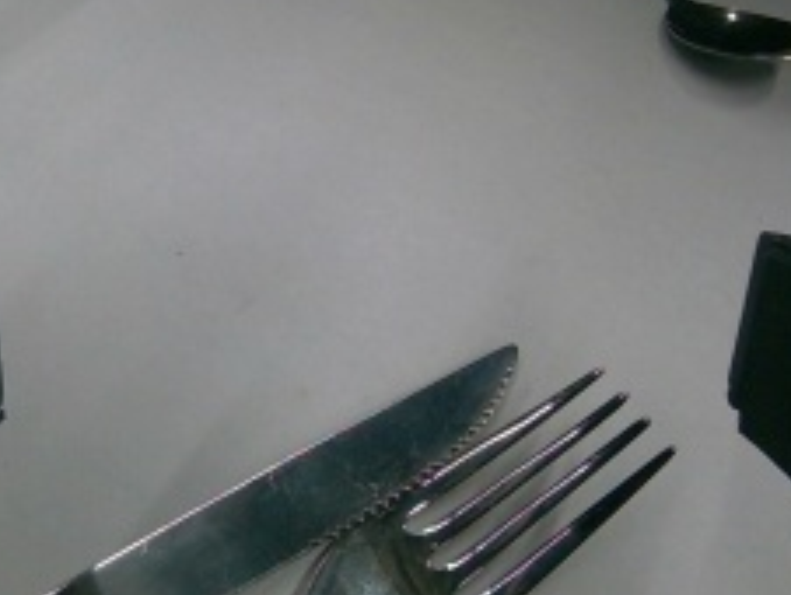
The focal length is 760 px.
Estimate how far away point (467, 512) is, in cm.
13.1
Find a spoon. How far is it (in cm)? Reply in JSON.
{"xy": [729, 33], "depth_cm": 21.4}
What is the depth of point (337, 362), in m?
0.148
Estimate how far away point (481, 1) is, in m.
0.228
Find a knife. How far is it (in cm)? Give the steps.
Location: (337, 481)
Opposite edges: (252, 477), (295, 553)
Span in pixels = sqrt((295 - 252)^2 + (553 - 477)^2) = 87 px
Real span ≈ 1.4 cm
Depth = focal length * real span / span in pixels = 760 * 1.4 / 87 = 12.2 cm
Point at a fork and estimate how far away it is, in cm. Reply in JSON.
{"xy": [390, 579], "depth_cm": 12.2}
